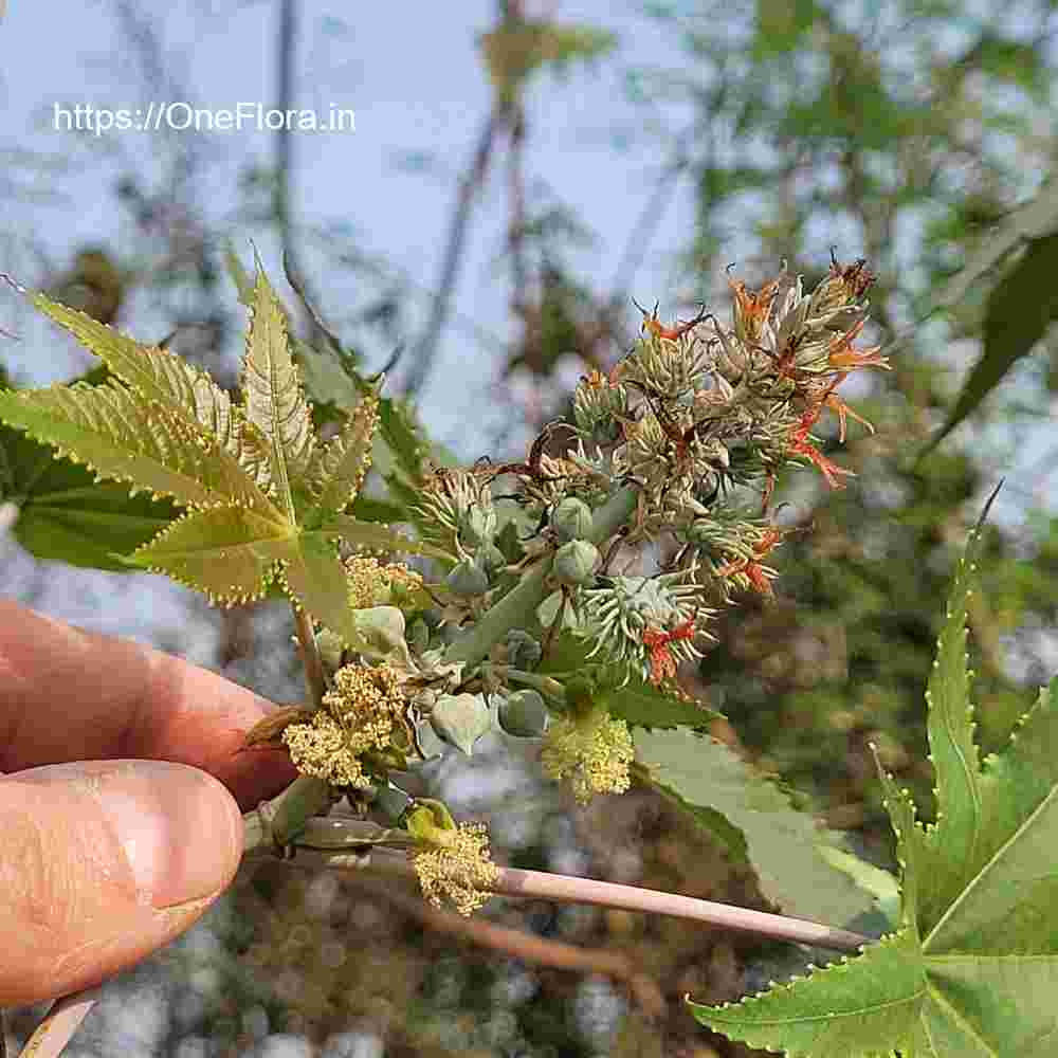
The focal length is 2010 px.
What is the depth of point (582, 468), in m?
0.22
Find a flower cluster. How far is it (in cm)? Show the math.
Location: (649, 502)
Edges: (450, 739), (852, 265)
Apparent span = sqrt((852 - 450)^2 + (739 - 265)^2) = 622 px
Physical span: about 6.6 cm
Depth = focal length * physical span / apparent span = 2010 * 6.6 / 622 = 21.3 cm
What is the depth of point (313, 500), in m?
0.22
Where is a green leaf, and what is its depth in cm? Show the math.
Location: (171, 393)
Edges: (36, 293), (269, 479)
Apparent span = sqrt((269 - 36)^2 + (479 - 293)^2) = 298 px
Physical span: about 3.2 cm
Depth = focal length * physical span / apparent span = 2010 * 3.2 / 298 = 21.6 cm
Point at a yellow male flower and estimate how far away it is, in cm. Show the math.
Location: (350, 726)
Edges: (305, 773), (398, 675)
Apparent span = sqrt((398 - 305)^2 + (773 - 675)^2) = 135 px
Physical span: about 1.4 cm
Depth = focal length * physical span / apparent span = 2010 * 1.4 / 135 = 20.8 cm
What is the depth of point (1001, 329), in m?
0.30
